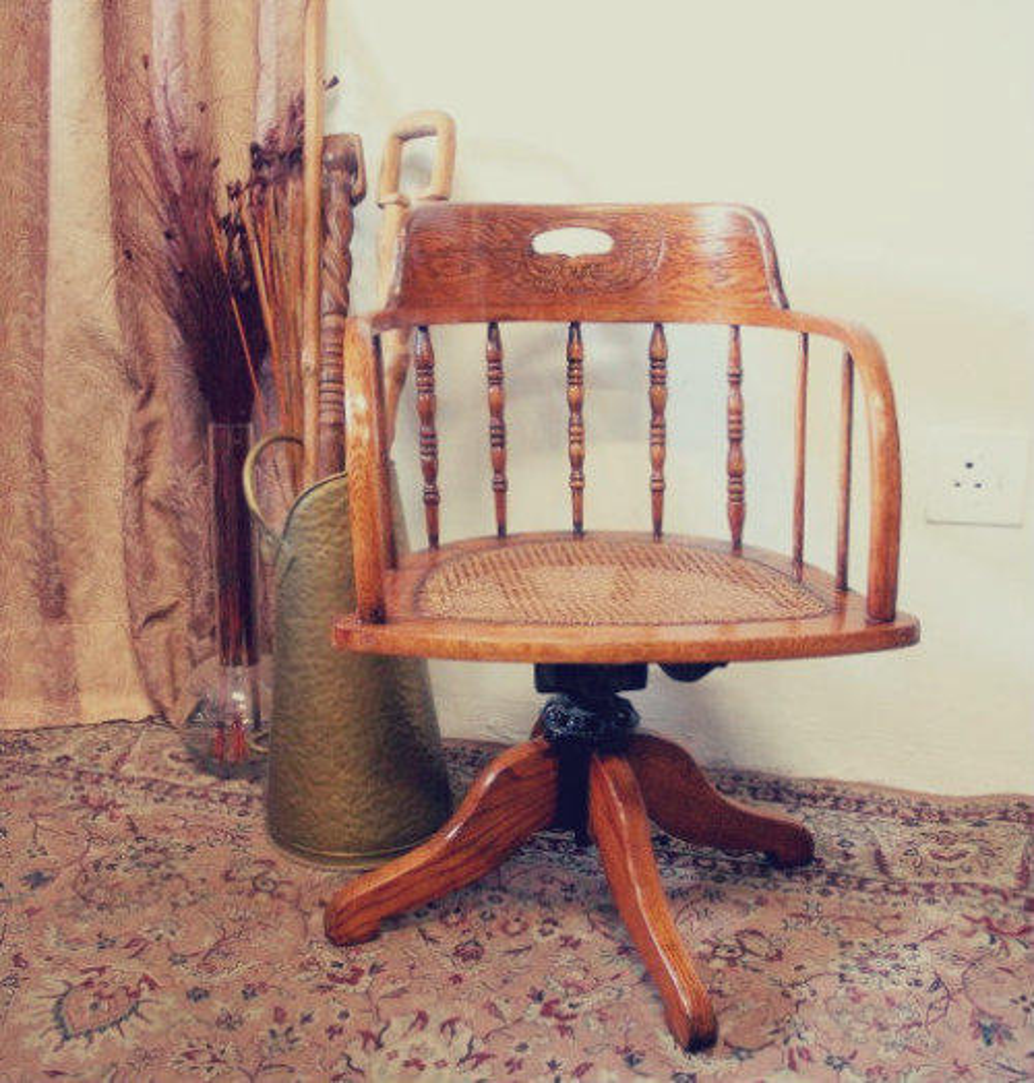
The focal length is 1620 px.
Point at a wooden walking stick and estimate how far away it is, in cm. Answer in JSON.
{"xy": [338, 292], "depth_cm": 182.4}
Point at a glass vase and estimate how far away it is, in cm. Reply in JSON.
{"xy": [234, 621], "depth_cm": 193.9}
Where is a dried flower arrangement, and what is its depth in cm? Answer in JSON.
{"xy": [230, 346], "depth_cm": 190.1}
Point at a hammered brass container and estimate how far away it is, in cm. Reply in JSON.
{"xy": [342, 707], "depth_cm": 172.6}
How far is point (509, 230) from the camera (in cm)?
169.8
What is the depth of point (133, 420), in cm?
197.7
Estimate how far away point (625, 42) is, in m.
1.850
